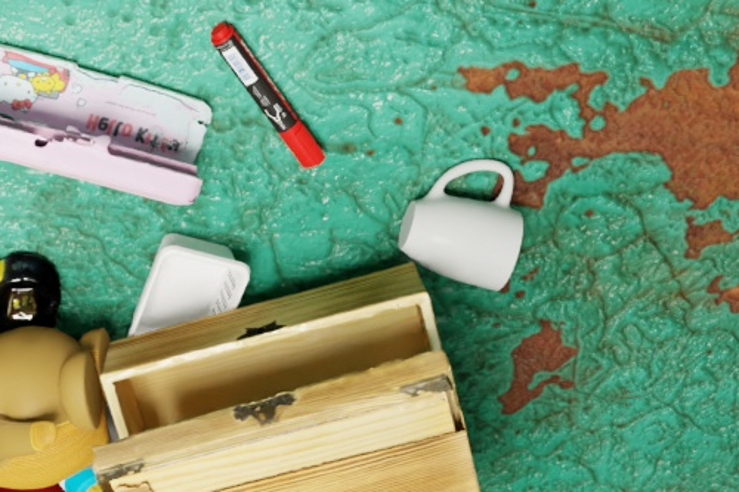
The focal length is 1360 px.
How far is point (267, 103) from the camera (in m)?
1.084
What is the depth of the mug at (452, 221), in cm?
115.5
